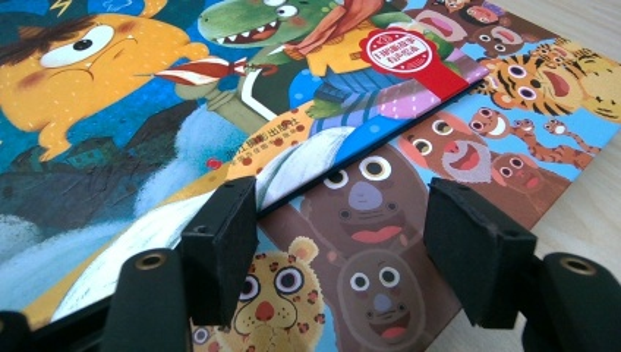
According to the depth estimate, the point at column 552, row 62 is 15.8 cm from the camera.
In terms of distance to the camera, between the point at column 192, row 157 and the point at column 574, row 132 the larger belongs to the point at column 574, row 132.
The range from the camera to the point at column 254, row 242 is 10.0 cm.
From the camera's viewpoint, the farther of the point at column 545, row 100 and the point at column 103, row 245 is the point at column 545, row 100.
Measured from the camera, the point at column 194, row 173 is 9.9 cm away.
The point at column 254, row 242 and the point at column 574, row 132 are 13.9 cm apart.
